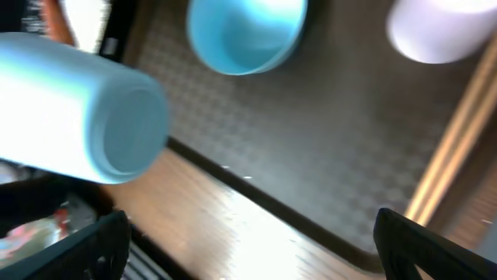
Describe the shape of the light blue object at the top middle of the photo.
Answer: It is rounded and cup-like, with a curved bottom edge.
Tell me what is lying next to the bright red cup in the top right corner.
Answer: The cup in the top right corner is pale lavender, not bright red, and a pair of thin wooden sticks lies near it.
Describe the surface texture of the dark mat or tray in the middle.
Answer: A fine woven or grid-like texture
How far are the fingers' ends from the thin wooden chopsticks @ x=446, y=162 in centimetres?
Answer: 21.0 centimeters
